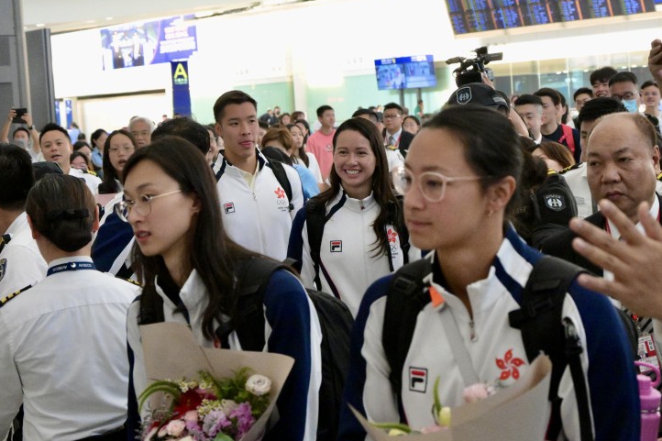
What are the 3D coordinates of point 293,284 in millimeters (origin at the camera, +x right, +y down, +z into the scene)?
(-90, 156, 2263)

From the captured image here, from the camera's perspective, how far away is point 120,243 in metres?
4.31

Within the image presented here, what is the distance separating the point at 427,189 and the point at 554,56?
19.7m

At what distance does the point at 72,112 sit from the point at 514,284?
106ft

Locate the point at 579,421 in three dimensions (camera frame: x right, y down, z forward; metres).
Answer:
(0.45, 0.37, 1.70)

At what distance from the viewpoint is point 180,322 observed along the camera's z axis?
7.48 feet

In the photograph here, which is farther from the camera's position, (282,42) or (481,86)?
(282,42)

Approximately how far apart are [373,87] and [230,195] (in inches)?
782

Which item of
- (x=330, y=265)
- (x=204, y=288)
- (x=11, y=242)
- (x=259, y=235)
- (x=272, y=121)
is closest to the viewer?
(x=204, y=288)

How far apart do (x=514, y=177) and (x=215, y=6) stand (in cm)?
2203

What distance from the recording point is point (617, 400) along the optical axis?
1.66 m

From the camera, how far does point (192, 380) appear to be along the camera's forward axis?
2196mm

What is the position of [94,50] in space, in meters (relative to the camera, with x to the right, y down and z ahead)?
(-7.95, -5.71, 31.42)

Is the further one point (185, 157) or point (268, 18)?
point (268, 18)

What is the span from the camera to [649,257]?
153 cm

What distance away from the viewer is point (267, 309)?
2241 millimetres

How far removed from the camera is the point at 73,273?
2.69 metres

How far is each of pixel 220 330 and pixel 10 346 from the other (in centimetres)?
72

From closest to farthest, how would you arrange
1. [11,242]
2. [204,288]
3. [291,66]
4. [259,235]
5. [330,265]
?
[204,288] < [11,242] < [330,265] < [259,235] < [291,66]

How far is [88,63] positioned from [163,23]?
14.2 feet

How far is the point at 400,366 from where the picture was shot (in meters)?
1.87

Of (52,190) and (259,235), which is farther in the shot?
(259,235)

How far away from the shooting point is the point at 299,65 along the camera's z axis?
26.4 meters
